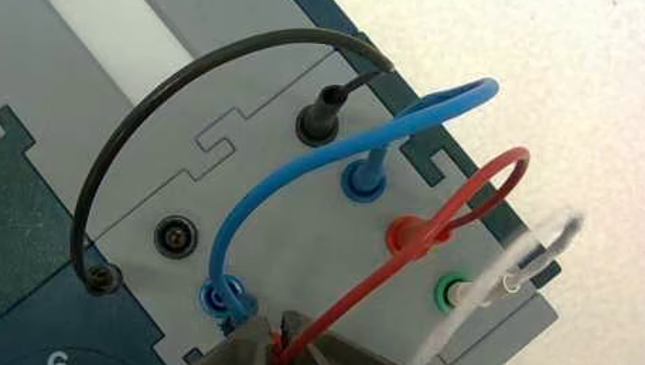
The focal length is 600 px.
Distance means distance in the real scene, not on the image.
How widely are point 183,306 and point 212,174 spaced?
0.139ft

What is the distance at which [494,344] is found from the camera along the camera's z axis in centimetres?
19.0

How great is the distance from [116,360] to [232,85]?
9.4 cm

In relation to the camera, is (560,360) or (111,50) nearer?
(111,50)

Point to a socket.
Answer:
(406, 234)

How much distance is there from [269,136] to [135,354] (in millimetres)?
80

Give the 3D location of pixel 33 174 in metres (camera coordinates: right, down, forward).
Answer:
(-0.092, -0.003, 0.182)

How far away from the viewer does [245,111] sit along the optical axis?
19.3 cm

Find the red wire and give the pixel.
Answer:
(491, 169)

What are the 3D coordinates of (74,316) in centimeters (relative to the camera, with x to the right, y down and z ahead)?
(-7.7, 4.1, 17.6)

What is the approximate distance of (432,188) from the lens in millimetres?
195

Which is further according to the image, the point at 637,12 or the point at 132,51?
the point at 637,12

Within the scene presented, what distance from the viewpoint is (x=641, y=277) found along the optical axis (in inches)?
11.40

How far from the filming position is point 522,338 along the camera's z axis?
0.628 feet

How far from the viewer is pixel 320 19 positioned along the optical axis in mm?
201

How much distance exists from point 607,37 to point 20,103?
261 millimetres

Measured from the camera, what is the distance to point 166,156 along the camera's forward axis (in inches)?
7.39

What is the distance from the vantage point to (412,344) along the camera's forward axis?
0.187m

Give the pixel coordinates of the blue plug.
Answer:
[215, 302]

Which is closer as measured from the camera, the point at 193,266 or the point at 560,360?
the point at 193,266
